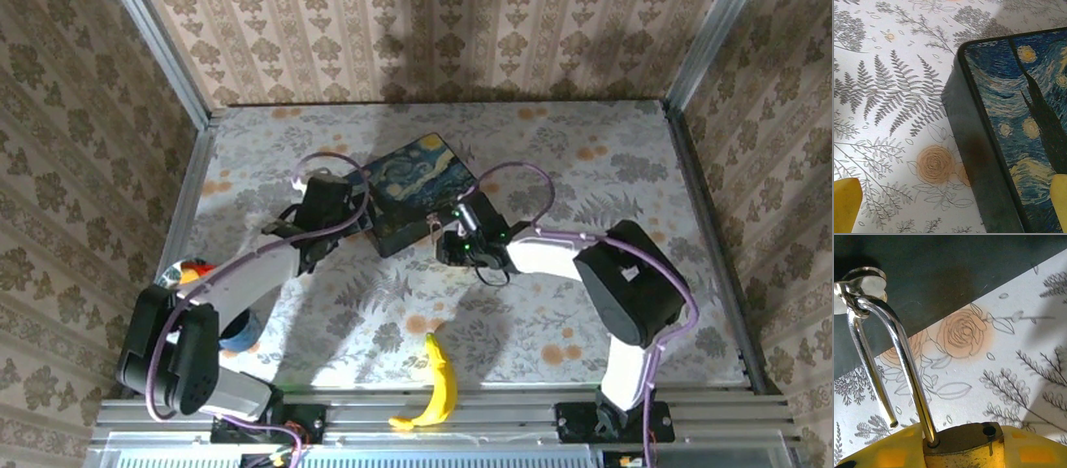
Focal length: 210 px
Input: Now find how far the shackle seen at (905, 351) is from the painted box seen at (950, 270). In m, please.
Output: roughly 0.042 meters
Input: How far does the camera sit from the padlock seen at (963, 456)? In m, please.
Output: roughly 0.074 meters
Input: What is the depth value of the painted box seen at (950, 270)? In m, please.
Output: roughly 0.090 meters
